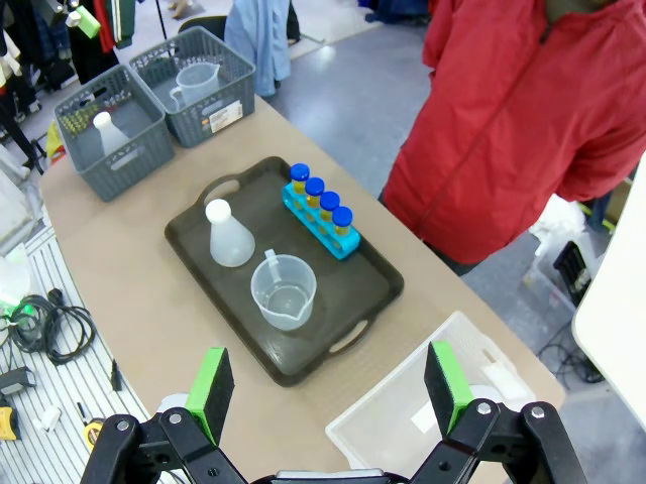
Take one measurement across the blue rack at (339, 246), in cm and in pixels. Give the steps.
Real size ≈ 17.8 cm
Edge pixels: (288, 183), (353, 251)
Apparent size = √((353 − 288)² + (251 − 183)²) = 94 px
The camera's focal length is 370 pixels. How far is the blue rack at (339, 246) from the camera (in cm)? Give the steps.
Distance = focal length × real size ÷ apparent size = 370 × 17.8 ÷ 94 = 70.1 cm
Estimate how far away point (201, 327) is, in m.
0.613
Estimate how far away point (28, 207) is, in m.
1.673
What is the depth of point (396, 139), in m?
2.028
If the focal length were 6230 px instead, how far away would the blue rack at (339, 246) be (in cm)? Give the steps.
Distance = focal length × real size ÷ apparent size = 6230 × 17.8 ÷ 94 = 1179.7 cm
